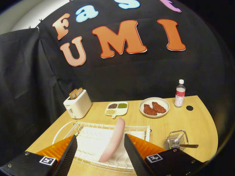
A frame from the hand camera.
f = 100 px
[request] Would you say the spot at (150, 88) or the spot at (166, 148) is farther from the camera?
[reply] the spot at (150, 88)
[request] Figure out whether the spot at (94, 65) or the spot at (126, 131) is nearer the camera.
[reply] the spot at (126, 131)
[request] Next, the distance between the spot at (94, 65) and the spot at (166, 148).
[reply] ~781 millimetres
